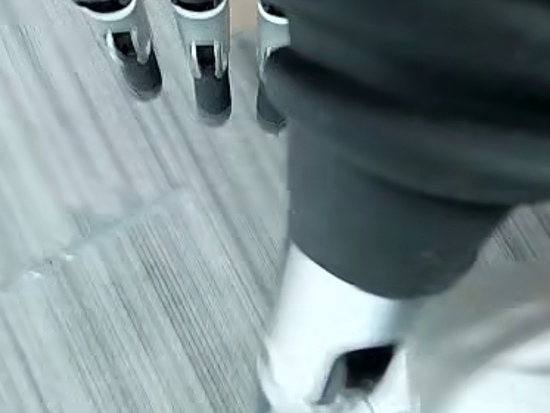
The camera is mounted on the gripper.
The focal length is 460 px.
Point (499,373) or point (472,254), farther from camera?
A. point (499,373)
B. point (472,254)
A.
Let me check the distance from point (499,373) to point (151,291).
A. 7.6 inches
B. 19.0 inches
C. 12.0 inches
B.
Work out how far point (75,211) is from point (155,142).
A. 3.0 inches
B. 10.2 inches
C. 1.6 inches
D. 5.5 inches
D.
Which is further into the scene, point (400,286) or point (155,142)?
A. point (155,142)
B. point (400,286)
A.
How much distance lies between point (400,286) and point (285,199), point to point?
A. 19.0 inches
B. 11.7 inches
A.
